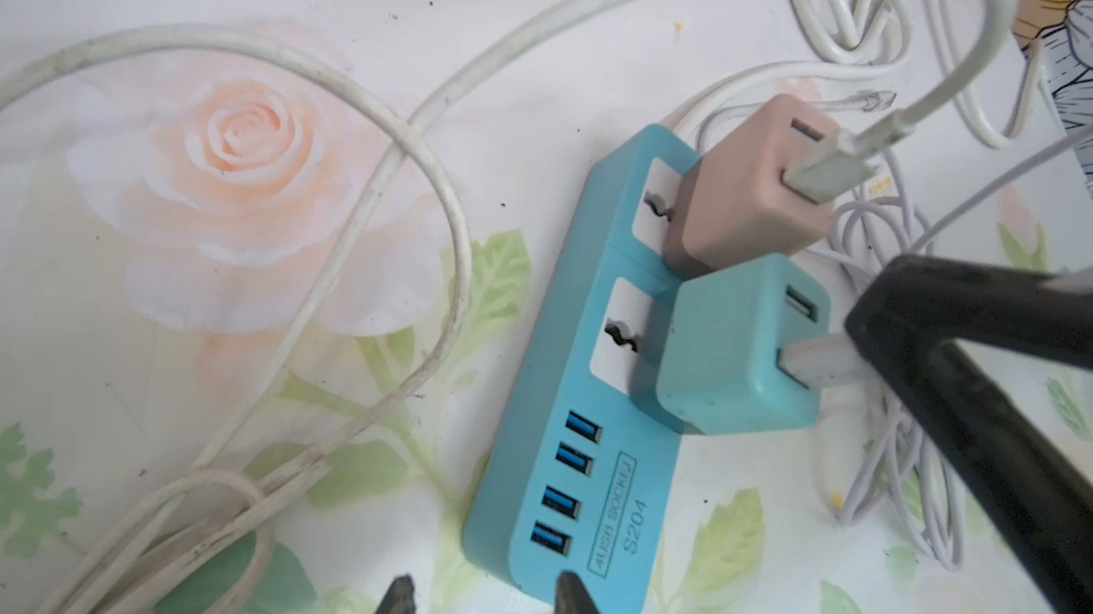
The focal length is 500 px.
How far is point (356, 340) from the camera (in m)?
0.16
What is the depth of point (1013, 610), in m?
0.26
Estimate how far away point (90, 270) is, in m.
0.14
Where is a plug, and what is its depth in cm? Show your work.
Pixel: (741, 218)
Edge pixels: (713, 147), (798, 250)
Apparent size = √((798 - 713)² + (250 - 147)²) = 134 px
True size ≈ 4.2 cm
Distance from the camera = focal length × true size / apparent size = 500 × 4.2 / 134 = 15.7 cm
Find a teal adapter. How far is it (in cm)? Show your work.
Pixel: (751, 308)
Edge pixels: (733, 432), (752, 260)
Apparent size = √((752 - 733)² + (432 - 260)²) = 173 px
True size ≈ 4.5 cm
Distance from the camera = focal length × true size / apparent size = 500 × 4.5 / 173 = 13.0 cm
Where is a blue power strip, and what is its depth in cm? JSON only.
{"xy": [568, 509], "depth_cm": 14.8}
